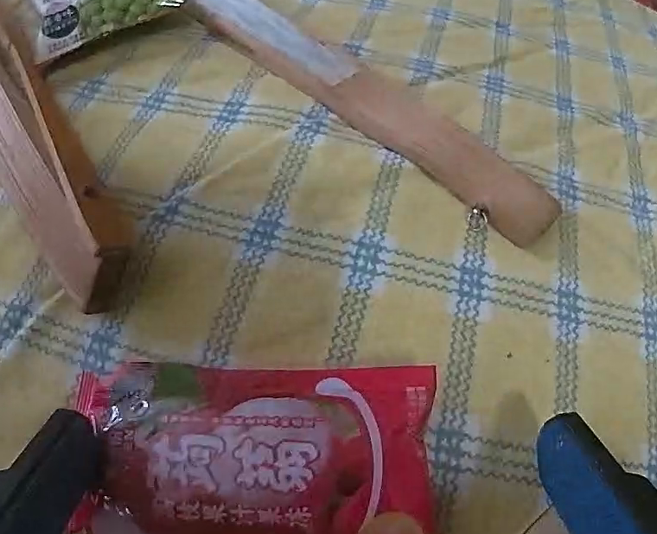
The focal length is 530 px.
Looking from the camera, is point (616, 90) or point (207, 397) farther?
point (616, 90)

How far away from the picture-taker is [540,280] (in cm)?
14.2

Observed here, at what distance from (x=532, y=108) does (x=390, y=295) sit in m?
0.102

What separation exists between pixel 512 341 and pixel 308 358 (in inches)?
2.08

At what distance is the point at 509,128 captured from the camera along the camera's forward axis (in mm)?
178

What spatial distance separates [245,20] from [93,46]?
2.66 inches

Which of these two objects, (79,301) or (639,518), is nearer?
(639,518)

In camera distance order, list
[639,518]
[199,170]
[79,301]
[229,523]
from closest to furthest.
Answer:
1. [639,518]
2. [229,523]
3. [79,301]
4. [199,170]

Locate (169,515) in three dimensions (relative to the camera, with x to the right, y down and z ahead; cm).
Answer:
(-3.3, 5.2, 9.8)

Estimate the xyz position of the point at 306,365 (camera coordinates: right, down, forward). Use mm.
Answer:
(-5, 24, 126)

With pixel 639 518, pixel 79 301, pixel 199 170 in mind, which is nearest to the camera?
pixel 639 518

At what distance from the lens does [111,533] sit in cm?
9.7

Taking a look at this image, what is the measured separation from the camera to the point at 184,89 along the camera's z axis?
18.1 cm

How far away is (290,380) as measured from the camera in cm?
11.6

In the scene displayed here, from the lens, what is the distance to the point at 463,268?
14.4cm

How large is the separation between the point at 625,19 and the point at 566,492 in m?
0.260

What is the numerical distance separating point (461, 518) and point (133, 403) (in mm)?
77

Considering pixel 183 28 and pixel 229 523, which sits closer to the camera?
pixel 229 523

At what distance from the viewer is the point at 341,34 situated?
0.674 feet

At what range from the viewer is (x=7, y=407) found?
11.3cm

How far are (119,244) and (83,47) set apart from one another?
0.412ft

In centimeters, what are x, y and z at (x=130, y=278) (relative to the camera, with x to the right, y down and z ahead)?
(-5.3, 0.3, 13.7)

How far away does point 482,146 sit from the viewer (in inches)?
6.44
